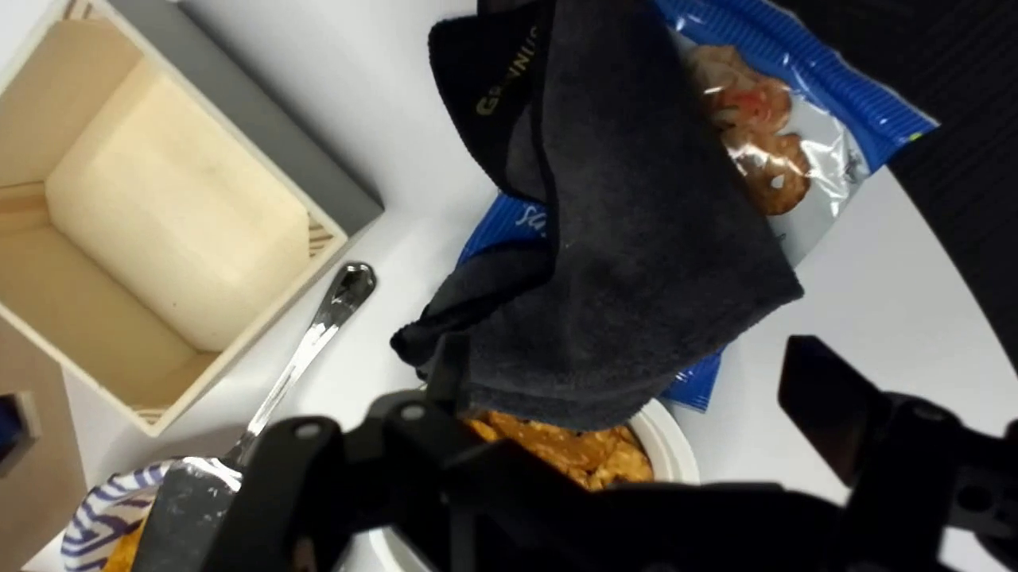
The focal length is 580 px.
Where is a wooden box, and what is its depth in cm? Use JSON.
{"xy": [181, 211], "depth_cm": 29.0}
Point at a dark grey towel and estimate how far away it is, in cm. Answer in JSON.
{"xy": [595, 311], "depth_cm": 22.0}
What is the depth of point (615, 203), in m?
0.233
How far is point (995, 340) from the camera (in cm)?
29.8
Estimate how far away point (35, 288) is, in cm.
26.2
